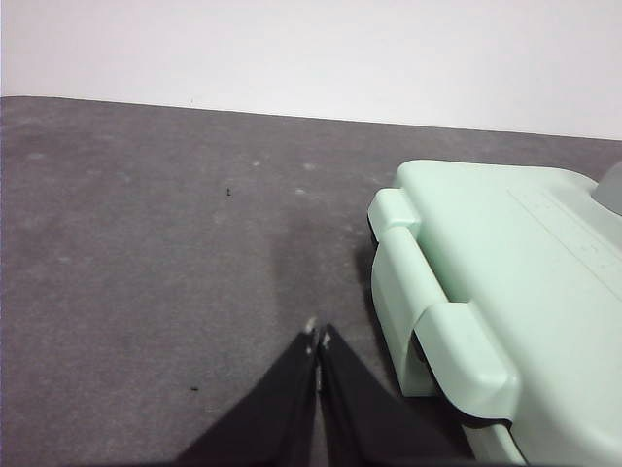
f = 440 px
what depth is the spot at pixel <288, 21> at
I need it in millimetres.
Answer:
641 mm.
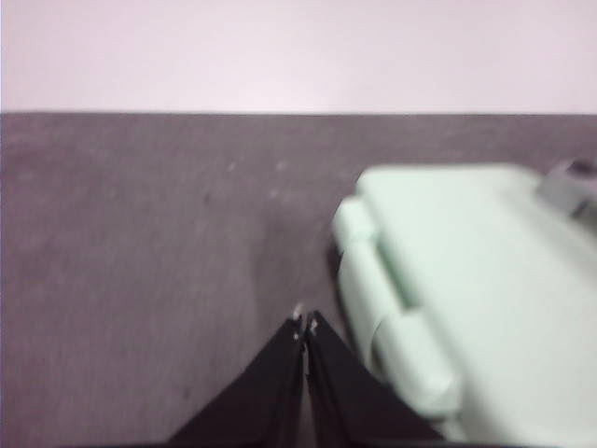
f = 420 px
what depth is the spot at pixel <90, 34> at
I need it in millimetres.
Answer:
617 mm.
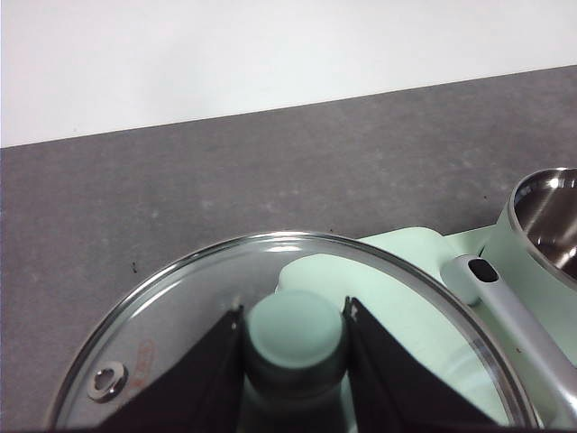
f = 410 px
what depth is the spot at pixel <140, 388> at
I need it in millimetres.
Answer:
144 mm.
